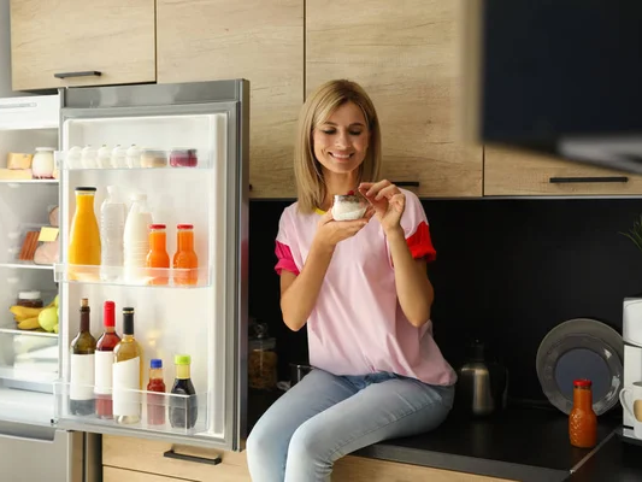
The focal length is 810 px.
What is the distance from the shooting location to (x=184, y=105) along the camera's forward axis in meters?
2.06

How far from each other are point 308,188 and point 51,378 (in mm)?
1088

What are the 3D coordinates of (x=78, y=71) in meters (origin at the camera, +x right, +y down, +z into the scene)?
(-0.75, -0.52, 2.49)

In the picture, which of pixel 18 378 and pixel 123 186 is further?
pixel 18 378

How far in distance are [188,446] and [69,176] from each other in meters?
0.79

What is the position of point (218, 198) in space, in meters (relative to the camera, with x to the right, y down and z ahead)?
(-0.25, -0.11, 2.01)

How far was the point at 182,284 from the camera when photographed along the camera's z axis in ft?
6.61

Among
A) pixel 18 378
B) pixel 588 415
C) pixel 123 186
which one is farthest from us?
pixel 18 378

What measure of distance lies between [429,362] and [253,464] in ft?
1.65

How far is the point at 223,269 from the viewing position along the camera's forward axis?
79.9 inches

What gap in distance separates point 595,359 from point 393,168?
2.33 feet

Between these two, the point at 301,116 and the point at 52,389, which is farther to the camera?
the point at 52,389

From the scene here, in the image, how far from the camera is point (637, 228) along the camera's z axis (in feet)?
7.02

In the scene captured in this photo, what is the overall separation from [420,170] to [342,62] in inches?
14.5

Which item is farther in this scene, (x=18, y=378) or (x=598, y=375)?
(x=18, y=378)

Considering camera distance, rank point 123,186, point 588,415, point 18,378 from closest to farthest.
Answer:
point 588,415 → point 123,186 → point 18,378

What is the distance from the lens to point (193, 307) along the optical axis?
213 centimetres

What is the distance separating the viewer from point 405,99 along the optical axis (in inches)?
83.3

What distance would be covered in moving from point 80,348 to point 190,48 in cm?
91

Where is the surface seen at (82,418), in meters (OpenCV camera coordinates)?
(-0.64, 0.48, 2.18)

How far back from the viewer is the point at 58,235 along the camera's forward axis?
8.00 ft

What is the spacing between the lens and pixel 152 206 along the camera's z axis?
2.15 meters

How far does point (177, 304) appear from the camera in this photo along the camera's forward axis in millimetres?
2157
